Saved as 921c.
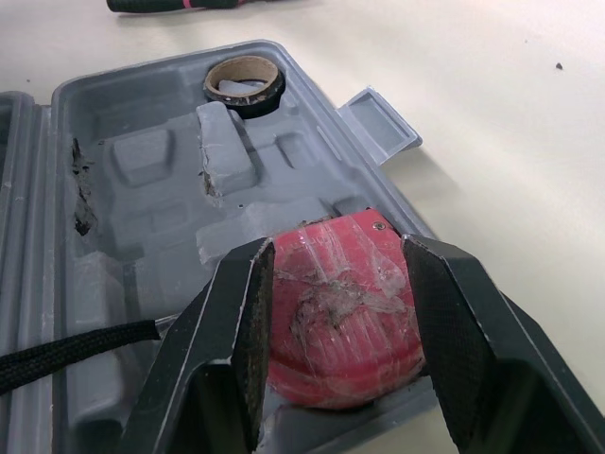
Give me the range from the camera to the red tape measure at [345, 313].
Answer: Approx. 3.9 inches.
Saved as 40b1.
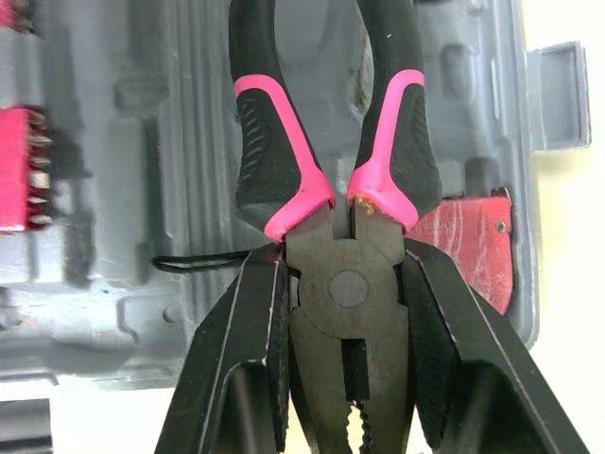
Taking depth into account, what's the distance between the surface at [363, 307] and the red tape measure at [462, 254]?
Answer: Approx. 3.2 inches.
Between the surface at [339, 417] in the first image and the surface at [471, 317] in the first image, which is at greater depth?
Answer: The surface at [339, 417] in the first image.
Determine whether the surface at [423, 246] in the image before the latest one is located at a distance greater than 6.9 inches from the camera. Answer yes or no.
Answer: No.
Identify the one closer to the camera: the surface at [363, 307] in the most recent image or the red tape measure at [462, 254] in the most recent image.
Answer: The surface at [363, 307] in the most recent image.
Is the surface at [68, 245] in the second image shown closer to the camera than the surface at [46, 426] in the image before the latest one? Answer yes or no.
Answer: No.
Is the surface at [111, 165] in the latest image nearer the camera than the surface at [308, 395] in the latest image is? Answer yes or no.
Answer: No.
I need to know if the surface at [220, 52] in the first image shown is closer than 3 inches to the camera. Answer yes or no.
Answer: No.
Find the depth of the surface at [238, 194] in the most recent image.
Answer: Approx. 3.2 inches.
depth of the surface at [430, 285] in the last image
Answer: Approx. 2.7 inches.
